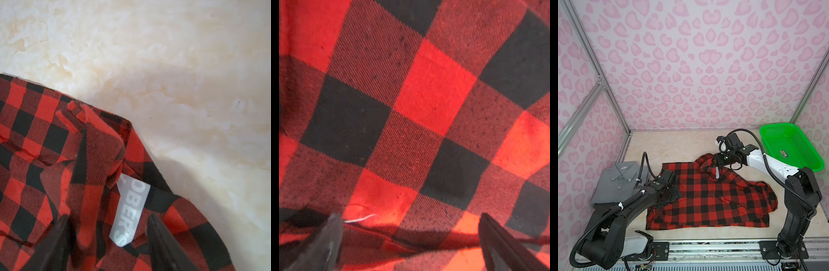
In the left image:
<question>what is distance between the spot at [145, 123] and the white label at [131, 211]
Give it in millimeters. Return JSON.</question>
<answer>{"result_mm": 107}</answer>
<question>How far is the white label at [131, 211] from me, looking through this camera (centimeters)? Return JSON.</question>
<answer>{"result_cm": 18.3}</answer>
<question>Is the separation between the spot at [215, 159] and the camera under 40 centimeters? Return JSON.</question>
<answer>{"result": true}</answer>
